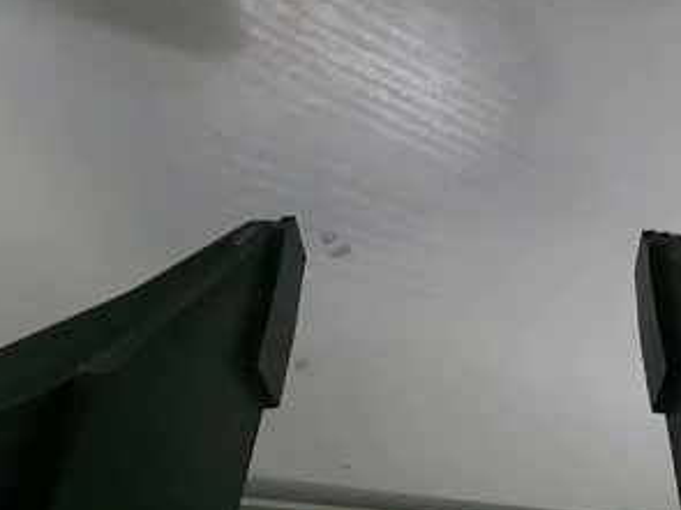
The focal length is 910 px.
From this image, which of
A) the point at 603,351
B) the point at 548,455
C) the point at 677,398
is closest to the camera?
the point at 677,398

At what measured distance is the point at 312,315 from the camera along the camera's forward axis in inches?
8.67

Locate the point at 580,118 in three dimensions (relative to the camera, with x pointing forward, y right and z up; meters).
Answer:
(0.193, 0.052, 0.030)

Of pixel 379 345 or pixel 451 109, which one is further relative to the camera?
pixel 379 345

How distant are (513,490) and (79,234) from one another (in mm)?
180

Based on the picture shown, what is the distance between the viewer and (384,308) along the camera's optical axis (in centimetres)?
22.5

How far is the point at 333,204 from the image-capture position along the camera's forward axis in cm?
19.6

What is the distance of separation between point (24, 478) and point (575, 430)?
233mm

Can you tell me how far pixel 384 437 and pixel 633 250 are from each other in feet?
0.29

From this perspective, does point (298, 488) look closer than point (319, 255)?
No

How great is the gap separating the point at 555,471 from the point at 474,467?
1.34 inches

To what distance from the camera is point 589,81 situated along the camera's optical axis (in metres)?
0.18

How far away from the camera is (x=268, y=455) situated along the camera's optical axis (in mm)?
258

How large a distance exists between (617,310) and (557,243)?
0.131ft

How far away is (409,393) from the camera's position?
0.828ft

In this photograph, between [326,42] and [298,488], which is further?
[298,488]

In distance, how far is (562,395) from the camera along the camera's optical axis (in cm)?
27.2

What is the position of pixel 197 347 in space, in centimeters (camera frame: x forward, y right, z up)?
(11.8, -1.7, -1.1)

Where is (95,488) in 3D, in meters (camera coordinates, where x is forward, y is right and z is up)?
(0.093, -0.022, -0.021)

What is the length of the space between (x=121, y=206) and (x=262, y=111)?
3.4 cm

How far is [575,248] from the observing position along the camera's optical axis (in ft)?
0.73

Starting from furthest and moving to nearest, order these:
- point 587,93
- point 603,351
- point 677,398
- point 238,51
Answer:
point 603,351
point 587,93
point 238,51
point 677,398

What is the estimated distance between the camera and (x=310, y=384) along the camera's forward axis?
0.787ft
